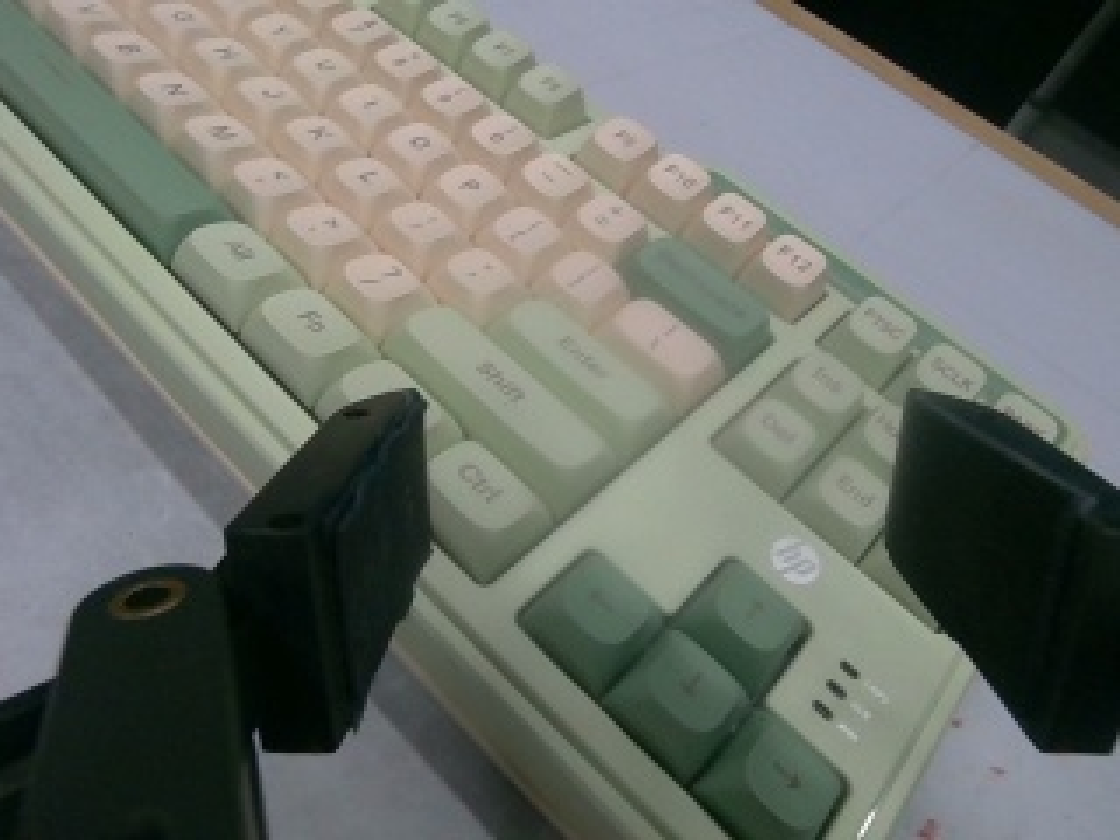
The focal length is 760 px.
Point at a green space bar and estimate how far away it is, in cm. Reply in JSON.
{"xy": [145, 183], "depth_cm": 15.6}
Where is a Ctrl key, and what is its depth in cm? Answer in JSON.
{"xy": [491, 516], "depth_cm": 12.9}
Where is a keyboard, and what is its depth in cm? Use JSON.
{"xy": [341, 204], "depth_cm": 17.2}
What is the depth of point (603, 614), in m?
0.124
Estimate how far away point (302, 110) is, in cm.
18.6
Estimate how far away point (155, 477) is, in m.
0.147
